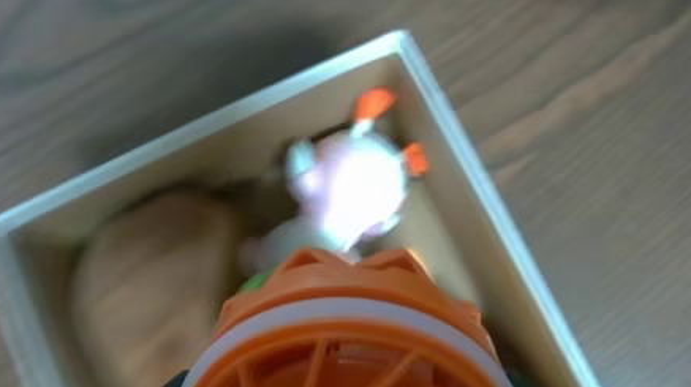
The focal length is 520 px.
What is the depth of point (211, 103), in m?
0.312
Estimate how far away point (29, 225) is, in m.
0.207
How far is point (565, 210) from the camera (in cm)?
29.5
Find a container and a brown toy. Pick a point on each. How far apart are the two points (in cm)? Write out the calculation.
Container: pixel (43, 242), depth ≈ 22.0 cm
Brown toy: pixel (155, 270), depth ≈ 21.1 cm
Offset in the image plane ≈ 5.3 cm
Depth offset = 22.0 - 21.1 = 0.9 cm
Straight-line distance = √(offset in the image plane² + depth offset²) = √(5.3² + 0.9²) = 5.4 cm
